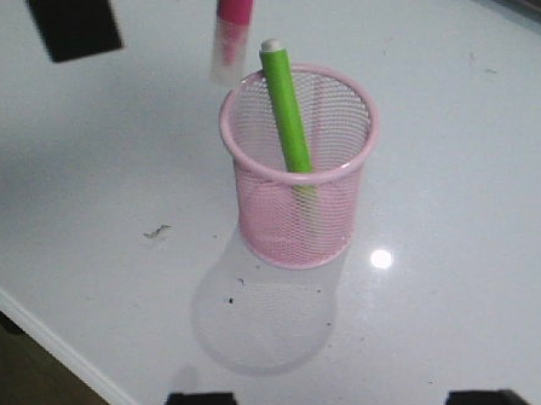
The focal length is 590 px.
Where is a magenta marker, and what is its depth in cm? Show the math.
Position in the image: (236, 30)
Edges: (214, 39), (246, 43)
Span in the image = √((246 − 214)² + (43 − 39)²) = 32 px
Actual span ≈ 1.3 cm
Depth = focal length × actual span ÷ span in the image = 590 × 1.3 ÷ 32 = 24.0 cm
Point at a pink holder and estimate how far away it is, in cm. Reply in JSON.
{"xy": [295, 220], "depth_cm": 35.4}
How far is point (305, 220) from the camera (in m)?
0.35
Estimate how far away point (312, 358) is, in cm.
37.0
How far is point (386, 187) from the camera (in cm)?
44.0
